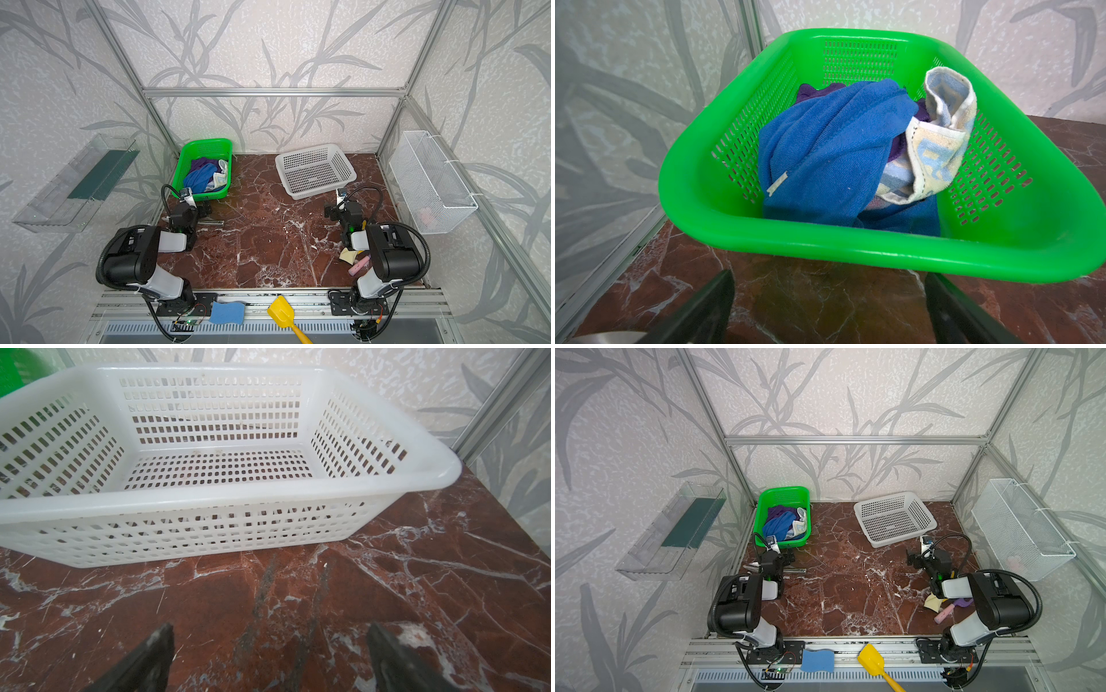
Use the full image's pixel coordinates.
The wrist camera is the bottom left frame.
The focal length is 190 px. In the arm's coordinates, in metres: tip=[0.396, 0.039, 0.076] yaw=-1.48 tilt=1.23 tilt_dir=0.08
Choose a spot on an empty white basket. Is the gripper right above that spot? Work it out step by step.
Empty white basket: pixel (209, 503)
Going straight down, the gripper lands at: (263, 662)
Gap right in the image ≈ -0.030 m
Gap up in the image ≈ 0.047 m
Image right, in the arm's axes = (cos(yaw), sin(yaw)) = (cos(-1.48), sin(-1.48)) = (0.091, -0.996)
Image up, in the arm's axes = (-sin(yaw), cos(yaw)) = (0.996, 0.091)
Move = gap right · image right + gap up · image up = -0.030 · (0.091, -0.996) + 0.047 · (0.996, 0.091) = (0.044, 0.034) m
New position = tip + move = (0.396, 0.039) + (0.044, 0.034) = (0.440, 0.073) m
Length of the move = √(0.044² + 0.034²) = 0.056 m
Lined up (within 0.02 m)? 0.056 ≥ 0.02, so no
